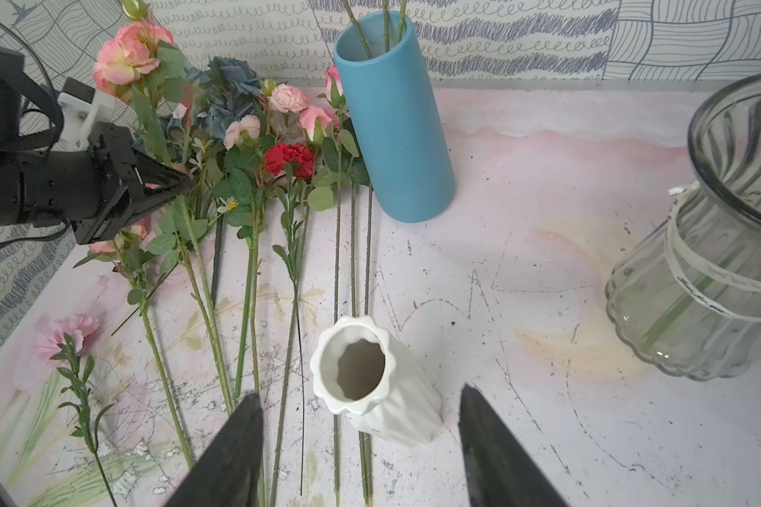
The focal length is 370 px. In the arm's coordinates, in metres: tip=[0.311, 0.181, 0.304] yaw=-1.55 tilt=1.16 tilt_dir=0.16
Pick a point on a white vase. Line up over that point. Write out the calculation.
White vase: pixel (363, 378)
Spot straight below the gripper: (460, 487)
Error right in the image: about -0.041 m
Error up in the image: about 0.047 m
Image right, in the arm's axes = (cos(yaw), sin(yaw)) = (cos(-1.55), sin(-1.55)) = (0.021, -1.000)
Image up, in the arm's axes = (-sin(yaw), cos(yaw)) = (1.000, 0.021)
Move = error right * image right + error up * image up = -0.041 * (0.021, -1.000) + 0.047 * (1.000, 0.021) = (0.046, 0.042) m
New position = tip + move = (0.311, 0.181) + (0.046, 0.042) = (0.357, 0.223) m
Length of the move = sqrt(0.046^2 + 0.042^2) = 0.062 m
Lined up before moving (within 0.02 m)? 0.062 >= 0.02, so no
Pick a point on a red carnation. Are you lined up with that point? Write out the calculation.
Red carnation: pixel (296, 154)
Spot straight below the gripper: (460, 487)
Error right in the image: about -0.158 m
Error up in the image: about 0.340 m
Image right, in the arm's axes = (cos(yaw), sin(yaw)) = (cos(-1.55), sin(-1.55)) = (0.021, -1.000)
Image up, in the arm's axes = (-sin(yaw), cos(yaw)) = (1.000, 0.021)
Move = error right * image right + error up * image up = -0.158 * (0.021, -1.000) + 0.340 * (1.000, 0.021) = (0.337, 0.165) m
New position = tip + move = (0.311, 0.181) + (0.337, 0.165) = (0.648, 0.346) m
Length of the move = sqrt(0.337^2 + 0.165^2) = 0.375 m
Lined up (within 0.02 m)? 0.375 >= 0.02, so no
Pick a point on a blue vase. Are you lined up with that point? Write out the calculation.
Blue vase: pixel (388, 92)
Spot straight below the gripper: (460, 487)
Error right in the image: about -0.003 m
Error up in the image: about 0.243 m
Image right, in the arm's axes = (cos(yaw), sin(yaw)) = (cos(-1.55), sin(-1.55)) = (0.021, -1.000)
Image up, in the arm's axes = (-sin(yaw), cos(yaw)) = (1.000, 0.021)
Move = error right * image right + error up * image up = -0.003 * (0.021, -1.000) + 0.243 * (1.000, 0.021) = (0.243, 0.008) m
New position = tip + move = (0.311, 0.181) + (0.243, 0.008) = (0.554, 0.189) m
Length of the move = sqrt(0.243^2 + 0.008^2) = 0.243 m
Lined up (within 0.02 m)? 0.243 >= 0.02, so no
